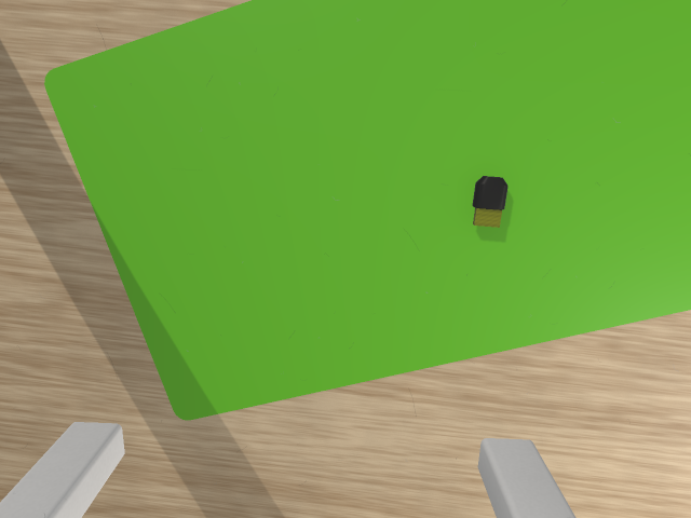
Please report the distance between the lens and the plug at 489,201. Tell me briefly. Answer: The plug at 489,201 appears at a camera distance of 40.2 cm.
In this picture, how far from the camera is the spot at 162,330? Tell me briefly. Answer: Looking through the camera, the spot at 162,330 is about 46.4 cm away.
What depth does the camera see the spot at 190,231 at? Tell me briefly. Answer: The camera is separated from the spot at 190,231 by 43.8 cm.
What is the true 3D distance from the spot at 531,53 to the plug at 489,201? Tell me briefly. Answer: A string stretched from the spot at 531,53 to the plug at 489,201 would measure 12.0 cm.
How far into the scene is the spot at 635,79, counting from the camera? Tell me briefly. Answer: The estimated depth of the spot at 635,79 from the camera is 38.8 cm.
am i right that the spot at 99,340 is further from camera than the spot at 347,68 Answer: yes
